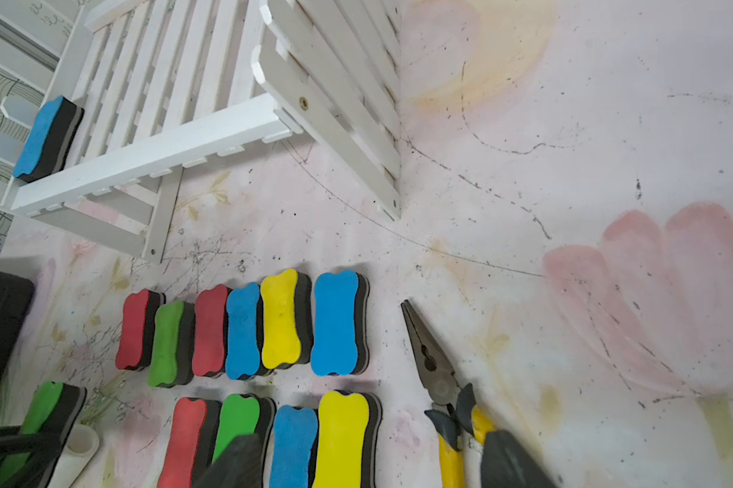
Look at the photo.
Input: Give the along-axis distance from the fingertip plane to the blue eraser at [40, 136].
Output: 10.0in in the pointing direction.
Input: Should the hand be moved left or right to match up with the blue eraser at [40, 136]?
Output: Left for the blue eraser at [40, 136].
